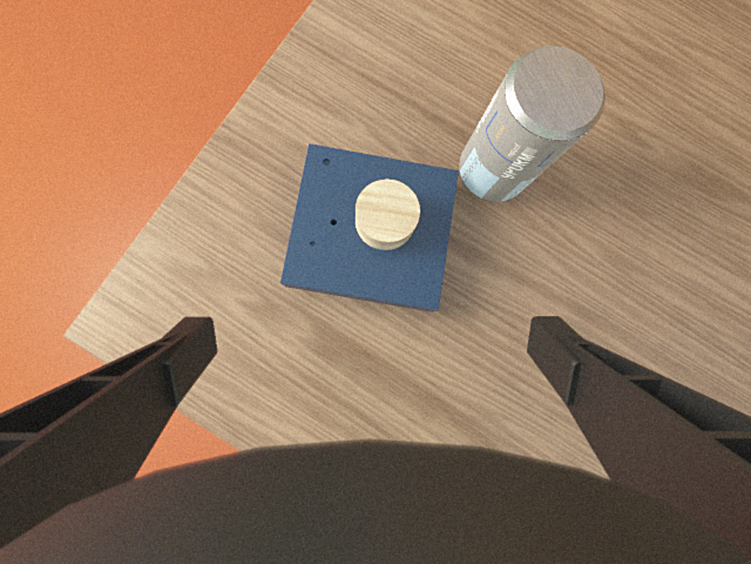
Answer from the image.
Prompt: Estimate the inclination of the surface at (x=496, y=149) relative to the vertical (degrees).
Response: 0 deg.

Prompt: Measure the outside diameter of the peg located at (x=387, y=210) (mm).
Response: 50 millimeters.

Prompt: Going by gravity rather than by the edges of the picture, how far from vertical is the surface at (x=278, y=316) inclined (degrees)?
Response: 90 deg.

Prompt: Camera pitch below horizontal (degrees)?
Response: 81 deg.

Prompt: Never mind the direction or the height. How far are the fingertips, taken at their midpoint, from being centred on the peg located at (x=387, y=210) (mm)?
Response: 98 millimeters.

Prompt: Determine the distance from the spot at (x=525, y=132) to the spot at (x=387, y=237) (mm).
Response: 117 millimeters.

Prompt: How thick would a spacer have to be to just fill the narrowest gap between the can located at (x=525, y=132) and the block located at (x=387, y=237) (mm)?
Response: 9 millimeters.

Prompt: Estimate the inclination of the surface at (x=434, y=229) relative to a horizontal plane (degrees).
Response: 0 deg.

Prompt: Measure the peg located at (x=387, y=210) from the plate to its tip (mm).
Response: 28 millimeters.

